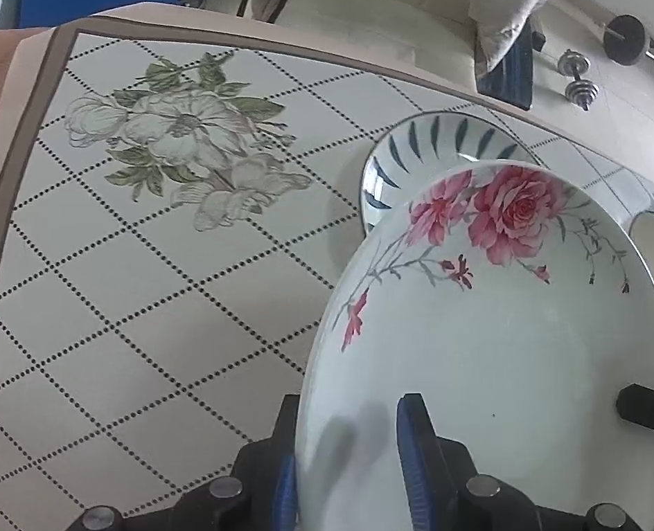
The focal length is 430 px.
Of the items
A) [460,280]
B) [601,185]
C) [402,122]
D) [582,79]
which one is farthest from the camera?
[582,79]

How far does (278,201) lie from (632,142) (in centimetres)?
191.9

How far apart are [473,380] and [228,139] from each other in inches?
9.22

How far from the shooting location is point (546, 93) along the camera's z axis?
139.7 cm

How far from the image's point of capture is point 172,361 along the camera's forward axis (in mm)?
252

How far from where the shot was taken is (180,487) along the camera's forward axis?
0.233 metres

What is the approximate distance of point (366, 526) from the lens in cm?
12.1

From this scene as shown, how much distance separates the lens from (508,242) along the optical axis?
6.31 inches

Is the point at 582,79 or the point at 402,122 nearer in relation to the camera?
the point at 402,122

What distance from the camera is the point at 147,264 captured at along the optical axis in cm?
26.2

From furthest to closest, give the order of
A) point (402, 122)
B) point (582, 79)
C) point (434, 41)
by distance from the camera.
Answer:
1. point (582, 79)
2. point (434, 41)
3. point (402, 122)

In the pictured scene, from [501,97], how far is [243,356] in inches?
50.19

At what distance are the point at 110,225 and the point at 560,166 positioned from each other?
1.292ft

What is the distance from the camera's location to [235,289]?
0.891ft

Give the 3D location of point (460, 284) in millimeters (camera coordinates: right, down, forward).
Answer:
(50, 7, 155)

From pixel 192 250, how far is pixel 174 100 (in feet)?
0.398

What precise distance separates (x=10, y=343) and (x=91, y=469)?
0.332 ft

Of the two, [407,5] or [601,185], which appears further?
[407,5]

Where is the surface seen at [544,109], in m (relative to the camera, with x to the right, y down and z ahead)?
(0.804, -0.600, 1.369)

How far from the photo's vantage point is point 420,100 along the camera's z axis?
33.9cm

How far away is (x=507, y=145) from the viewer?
32.1cm

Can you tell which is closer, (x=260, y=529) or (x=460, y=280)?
(x=260, y=529)

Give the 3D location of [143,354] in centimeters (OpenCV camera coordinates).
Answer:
(-11.7, 5.5, 24.9)
